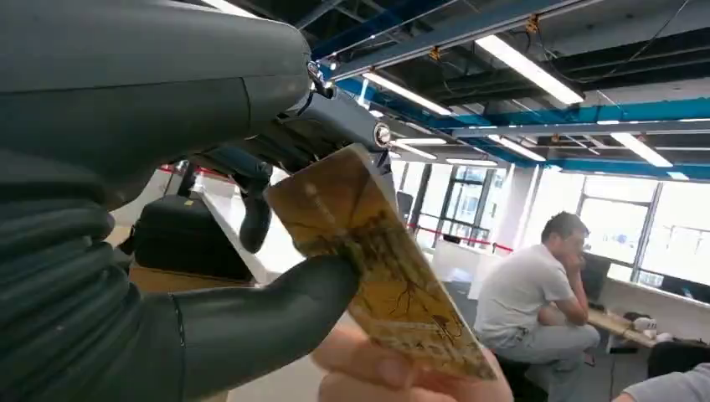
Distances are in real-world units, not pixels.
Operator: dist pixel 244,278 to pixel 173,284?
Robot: approximately 12.2 cm
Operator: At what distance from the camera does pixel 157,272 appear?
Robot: approximately 65.8 cm
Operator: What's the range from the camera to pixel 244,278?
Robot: approximately 69.6 cm
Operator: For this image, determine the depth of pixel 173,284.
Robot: approximately 64.7 cm
